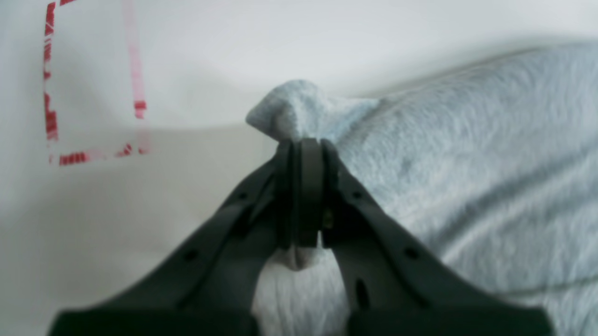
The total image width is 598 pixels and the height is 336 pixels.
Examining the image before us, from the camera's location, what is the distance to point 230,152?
0.220 meters

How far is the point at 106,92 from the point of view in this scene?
0.234m

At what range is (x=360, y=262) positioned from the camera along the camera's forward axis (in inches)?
3.07

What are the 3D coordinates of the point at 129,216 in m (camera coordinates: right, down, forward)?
(-0.152, 0.040, 0.220)

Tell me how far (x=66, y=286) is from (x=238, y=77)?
0.777 feet

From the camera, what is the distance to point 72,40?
24.2 cm

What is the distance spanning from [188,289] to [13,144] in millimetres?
315

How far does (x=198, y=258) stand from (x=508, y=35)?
0.285 metres

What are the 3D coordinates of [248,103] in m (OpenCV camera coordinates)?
(-0.049, -0.059, 0.223)

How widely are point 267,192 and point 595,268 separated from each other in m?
0.237

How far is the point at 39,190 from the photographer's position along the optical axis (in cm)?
22.9

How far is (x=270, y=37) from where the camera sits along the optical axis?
22.7 centimetres

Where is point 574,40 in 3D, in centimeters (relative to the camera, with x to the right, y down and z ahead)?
(22.7, -10.9, 20.7)

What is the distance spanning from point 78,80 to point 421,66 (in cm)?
31.4

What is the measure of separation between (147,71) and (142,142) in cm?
6.7

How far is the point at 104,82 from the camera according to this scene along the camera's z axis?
235 mm

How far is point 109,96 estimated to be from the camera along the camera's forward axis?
0.764 feet

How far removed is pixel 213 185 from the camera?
0.217 meters
